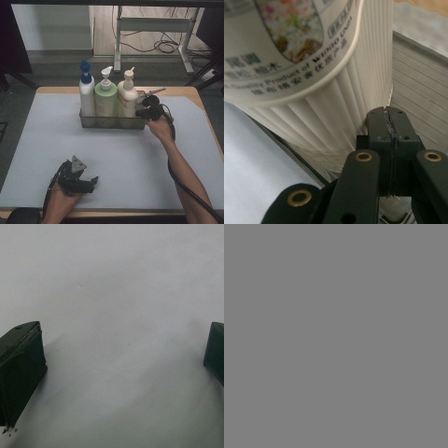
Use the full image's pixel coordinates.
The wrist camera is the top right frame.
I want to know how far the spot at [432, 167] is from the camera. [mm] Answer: Approximately 61 millimetres.
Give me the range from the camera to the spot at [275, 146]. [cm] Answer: Approximately 18.0 centimetres.
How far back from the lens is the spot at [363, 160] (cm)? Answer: Approximately 6.8 centimetres.
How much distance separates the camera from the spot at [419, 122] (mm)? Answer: Approximately 160 millimetres.
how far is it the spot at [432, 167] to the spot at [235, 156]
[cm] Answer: Approximately 17.0 centimetres.
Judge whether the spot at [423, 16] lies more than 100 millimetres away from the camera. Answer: Yes.
